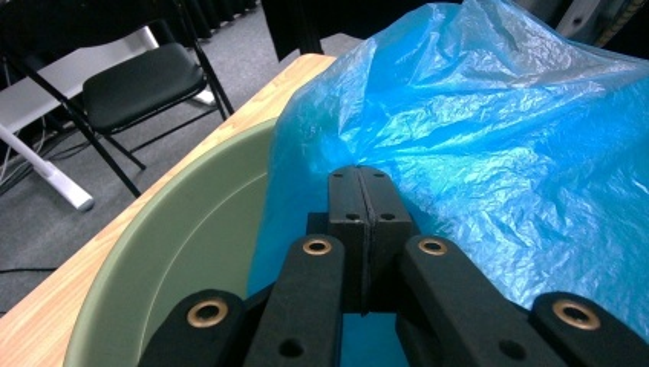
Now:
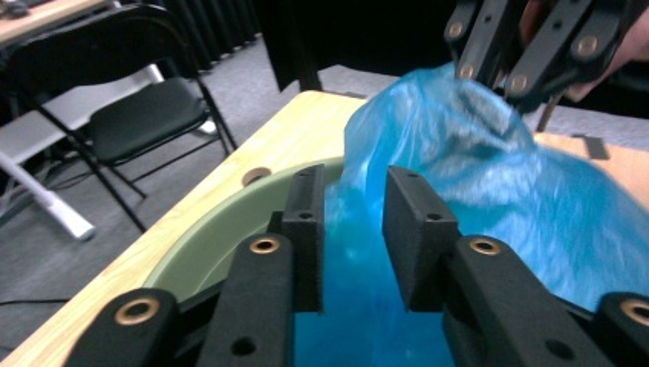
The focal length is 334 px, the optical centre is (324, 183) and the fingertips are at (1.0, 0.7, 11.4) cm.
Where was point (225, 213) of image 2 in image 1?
[202, 170]
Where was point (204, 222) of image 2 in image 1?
[179, 180]
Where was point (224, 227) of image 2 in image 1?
[203, 184]
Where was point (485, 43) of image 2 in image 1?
out of view
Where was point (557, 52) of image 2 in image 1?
out of view
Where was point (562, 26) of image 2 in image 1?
out of view
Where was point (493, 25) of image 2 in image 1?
out of view
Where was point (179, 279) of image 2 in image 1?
[158, 237]
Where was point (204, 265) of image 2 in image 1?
[187, 220]
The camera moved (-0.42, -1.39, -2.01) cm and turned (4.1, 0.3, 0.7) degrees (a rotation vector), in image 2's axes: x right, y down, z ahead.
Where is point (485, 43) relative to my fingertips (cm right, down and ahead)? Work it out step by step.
In image 1: out of view, so can't triangulate
Estimated depth ≈ 14.4 cm
Right of the camera = (x - centre x) * depth / focal length = (485 - 324) * 14.4 / 334 = 6.9 cm
Down from the camera = (y - centre y) * depth / focal length = (43 - 183) * 14.4 / 334 = -6.0 cm
Offset = (right, down, depth) - fingertips = (6.9, -6.0, 14.4) - (1.0, 0.7, 11.4) = (5.9, -6.7, 3.0) cm
If I closed now, would that point be between the fingertips? no
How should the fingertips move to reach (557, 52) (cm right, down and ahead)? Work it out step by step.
In image 1: out of view, so can't triangulate
Estimated depth ≈ 12.7 cm
Right of the camera ≈ 9.0 cm
Down from the camera ≈ -5.1 cm
Offset = (right, down, depth) - fingertips = (9.0, -5.1, 12.7) - (1.0, 0.7, 11.4) = (8.0, -5.8, 1.3) cm
If I closed now, would that point be between the fingertips? no
